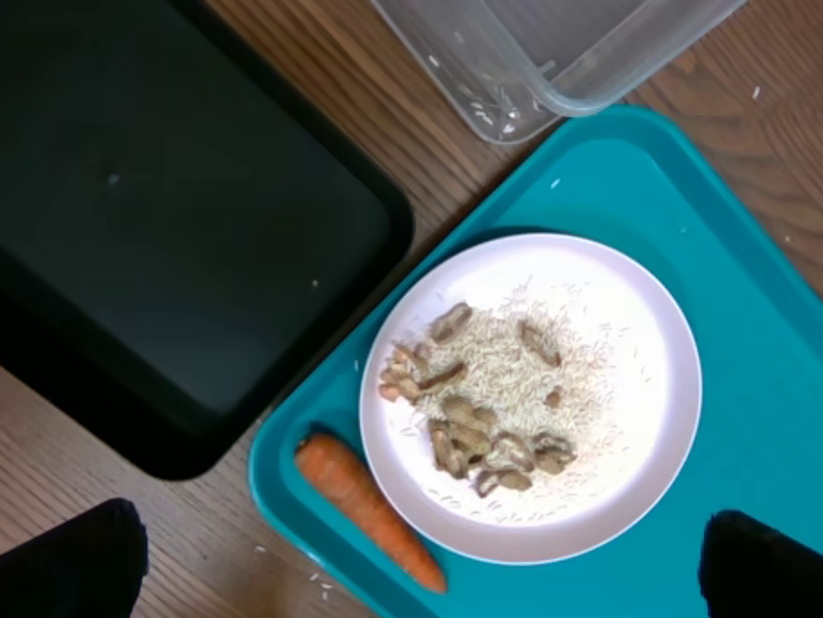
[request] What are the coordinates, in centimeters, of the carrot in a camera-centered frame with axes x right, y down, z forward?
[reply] (-5.0, 7.2, 30.2)
